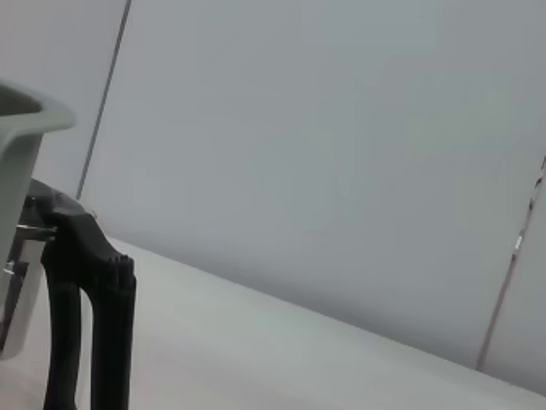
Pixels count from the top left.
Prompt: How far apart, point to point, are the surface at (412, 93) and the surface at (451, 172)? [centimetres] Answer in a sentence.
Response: Taking depth into account, the surface at (412, 93) and the surface at (451, 172) are 7.4 cm apart.

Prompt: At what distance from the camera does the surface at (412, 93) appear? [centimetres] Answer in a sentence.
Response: The distance between the camera and the surface at (412, 93) comes out to 81.5 cm.

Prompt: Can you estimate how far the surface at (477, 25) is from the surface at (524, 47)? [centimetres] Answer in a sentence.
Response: The distance of the surface at (524, 47) from the surface at (477, 25) is about 4.2 cm.

